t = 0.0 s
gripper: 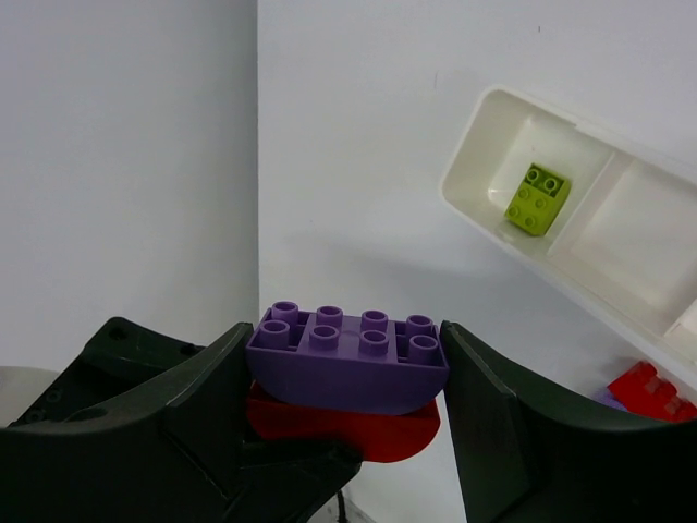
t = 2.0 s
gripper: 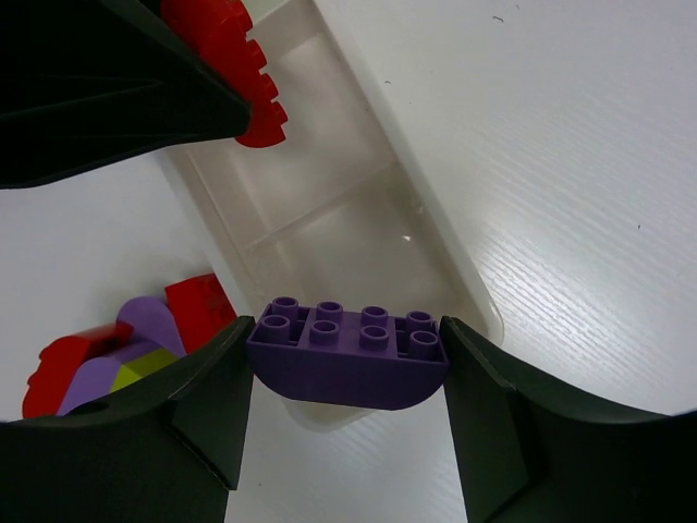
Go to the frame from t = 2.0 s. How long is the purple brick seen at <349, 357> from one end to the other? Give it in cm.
I'd say 6.0 centimetres.

